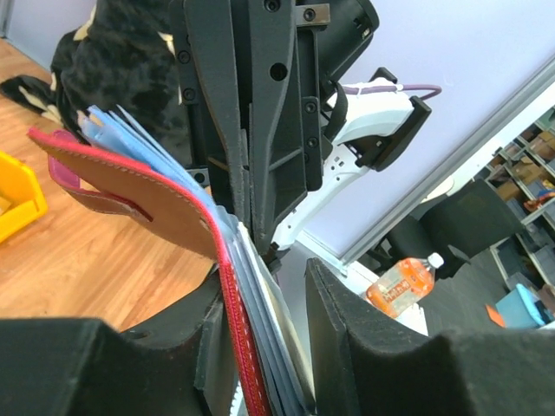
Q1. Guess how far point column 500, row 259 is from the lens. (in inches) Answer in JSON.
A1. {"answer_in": 192.5}

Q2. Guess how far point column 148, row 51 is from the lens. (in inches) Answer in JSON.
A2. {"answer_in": 23.6}

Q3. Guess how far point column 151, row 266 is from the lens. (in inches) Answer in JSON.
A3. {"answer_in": 24.8}

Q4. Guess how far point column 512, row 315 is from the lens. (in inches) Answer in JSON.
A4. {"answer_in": 145.1}

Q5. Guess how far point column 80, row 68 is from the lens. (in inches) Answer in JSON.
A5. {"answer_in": 25.9}

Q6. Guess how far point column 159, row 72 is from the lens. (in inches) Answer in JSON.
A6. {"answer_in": 24.2}

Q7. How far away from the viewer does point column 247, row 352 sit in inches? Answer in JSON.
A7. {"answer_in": 3.7}

